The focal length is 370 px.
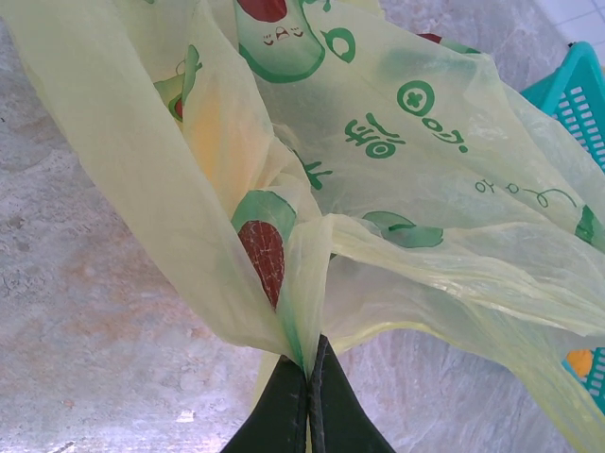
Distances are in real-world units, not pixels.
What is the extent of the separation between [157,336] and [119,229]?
7.1 centimetres

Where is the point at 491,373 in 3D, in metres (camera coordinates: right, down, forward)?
(0.227, 0.173, 0.439)

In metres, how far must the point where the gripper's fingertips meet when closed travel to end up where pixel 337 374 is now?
0.025

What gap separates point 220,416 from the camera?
256 millimetres

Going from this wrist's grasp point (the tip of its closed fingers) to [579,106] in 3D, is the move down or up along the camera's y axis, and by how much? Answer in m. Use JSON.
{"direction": "up", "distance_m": 0.162}

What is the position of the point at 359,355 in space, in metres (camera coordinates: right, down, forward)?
(0.051, 0.112, 0.325)

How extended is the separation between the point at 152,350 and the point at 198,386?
0.041m

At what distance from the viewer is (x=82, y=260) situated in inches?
8.29

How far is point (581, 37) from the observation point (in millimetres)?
576

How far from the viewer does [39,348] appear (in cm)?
19.9

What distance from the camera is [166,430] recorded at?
0.236m

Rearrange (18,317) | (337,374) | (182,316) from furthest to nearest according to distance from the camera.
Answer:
(182,316), (18,317), (337,374)

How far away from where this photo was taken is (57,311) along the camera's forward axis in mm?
204

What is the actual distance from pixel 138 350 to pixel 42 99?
15.3 centimetres

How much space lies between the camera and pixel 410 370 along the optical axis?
36.2cm

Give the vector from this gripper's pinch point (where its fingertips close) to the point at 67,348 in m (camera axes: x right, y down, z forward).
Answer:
(-0.133, 0.035, 0.111)

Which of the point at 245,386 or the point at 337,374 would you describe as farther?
the point at 245,386

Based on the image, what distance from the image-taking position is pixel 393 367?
13.72 inches

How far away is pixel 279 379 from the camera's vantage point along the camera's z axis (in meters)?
0.070

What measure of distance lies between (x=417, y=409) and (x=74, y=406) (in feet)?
0.992

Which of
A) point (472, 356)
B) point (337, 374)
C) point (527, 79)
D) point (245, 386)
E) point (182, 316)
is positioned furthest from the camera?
point (527, 79)

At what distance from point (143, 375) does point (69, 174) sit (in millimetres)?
128

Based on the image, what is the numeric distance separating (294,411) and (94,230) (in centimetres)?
19.7

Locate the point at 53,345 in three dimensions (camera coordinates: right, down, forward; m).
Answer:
(-0.138, 0.065, 0.203)

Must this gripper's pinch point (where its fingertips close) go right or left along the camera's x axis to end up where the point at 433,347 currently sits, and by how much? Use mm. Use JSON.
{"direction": "right", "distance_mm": 135}

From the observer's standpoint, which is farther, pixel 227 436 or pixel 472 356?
pixel 472 356

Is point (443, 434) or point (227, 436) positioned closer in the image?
point (227, 436)
